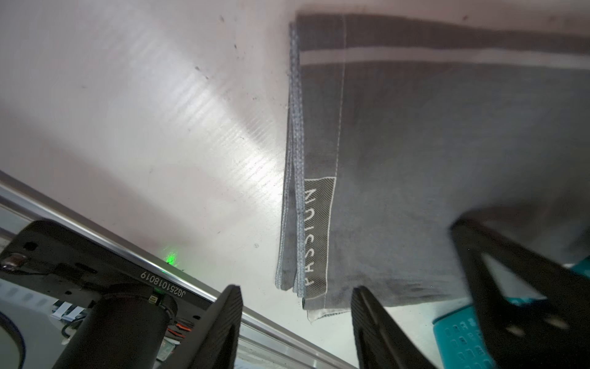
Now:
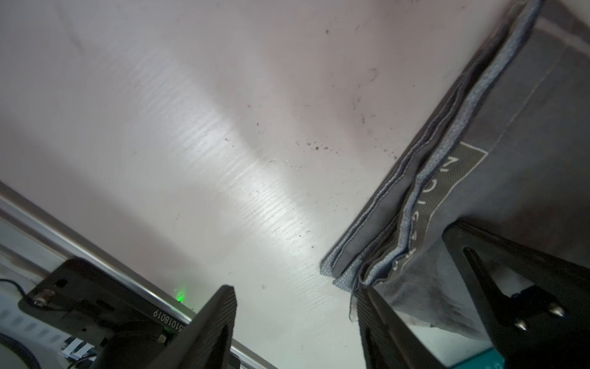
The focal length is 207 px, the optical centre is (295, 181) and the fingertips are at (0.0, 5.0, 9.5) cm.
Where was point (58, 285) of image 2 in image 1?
[27, 248]
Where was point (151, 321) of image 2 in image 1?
[139, 283]
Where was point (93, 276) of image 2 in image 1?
[67, 238]
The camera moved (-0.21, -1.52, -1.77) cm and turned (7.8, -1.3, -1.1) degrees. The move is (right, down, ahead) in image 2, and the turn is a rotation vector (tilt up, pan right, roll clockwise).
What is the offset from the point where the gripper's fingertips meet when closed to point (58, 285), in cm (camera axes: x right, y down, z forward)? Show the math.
Match in image 1: (27, 248)
Lens distortion: small
Corrected for the turn = (27, 248) rotated by (-7.8, 1.3, 1.1) degrees = (24, 273)
Disparity in x = 24 - 58 = -34 px
Pixels from centre = 24 - 295 = -271 px
Depth = (focal length * move right - pixels from centre * move ahead) / disparity = (207 * (-0.21) - (-271) * (-1.77)) / (-34) = (-43.47 - 479.67) / (-34) = -523.14 / (-34) = 15.4 cm
Right of the camera ~ -17.7 cm
Down from the camera ~ 7.3 cm
Offset = (right, down, depth) - fingertips = (-17.7, 7.3, 15.4) - (0.0, 5.0, 9.5) = (-17.7, 2.3, 5.9) cm
Would the fingertips close on that exact spot? no
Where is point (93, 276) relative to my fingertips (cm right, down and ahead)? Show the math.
Match in image 1: (67, 238)
Lens distortion: small
Corrected for the turn = (67, 238) rotated by (-7.8, 1.3, 1.1) degrees = (66, 263)
Disparity in x = 66 - 93 = -27 px
Pixels from centre = 66 - 295 = -229 px
Depth = (focal length * move right - pixels from centre * move ahead) / disparity = (207 * (-0.21) - (-229) * (-1.77)) / (-27) = (-43.47 - 405.33) / (-27) = -448.8 / (-27) = 16.6 cm
Right of the camera ~ -16.3 cm
Down from the camera ~ 7.2 cm
Offset = (right, down, depth) - fingertips = (-16.3, 7.2, 16.6) - (0.0, 5.0, 9.5) = (-16.3, 2.2, 7.1) cm
Would the fingertips close on that exact spot? no
